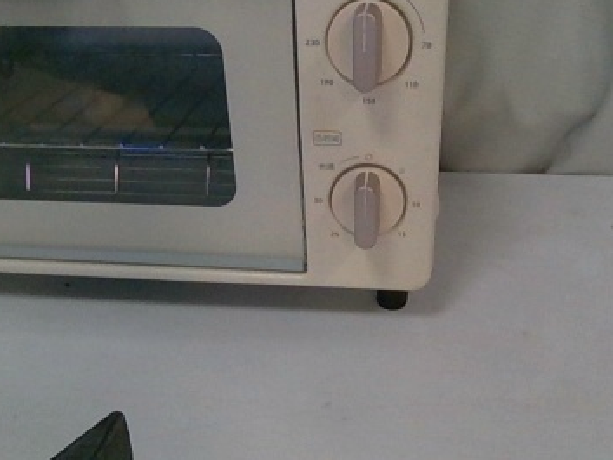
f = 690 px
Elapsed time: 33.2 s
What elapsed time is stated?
33.2 s
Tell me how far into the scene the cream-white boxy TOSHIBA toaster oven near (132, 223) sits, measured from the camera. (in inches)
The z-distance from the camera to the cream-white boxy TOSHIBA toaster oven near (132, 223) is 14 in.
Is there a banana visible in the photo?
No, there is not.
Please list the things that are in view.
Toaster oven, pale surface, light-coloured backdrop, dark pointed object
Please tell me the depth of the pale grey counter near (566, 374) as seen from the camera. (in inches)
Looking through the camera, the pale grey counter near (566, 374) is about 13 in away.
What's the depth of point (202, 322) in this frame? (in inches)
The range from the camera to point (202, 322) is 15 in.
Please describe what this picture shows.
A cream-coloured toaster oven with two control knobs stands on a pale surface, with a light-coloured backdrop behind it and a dark pointed object at the lower edge of the view.
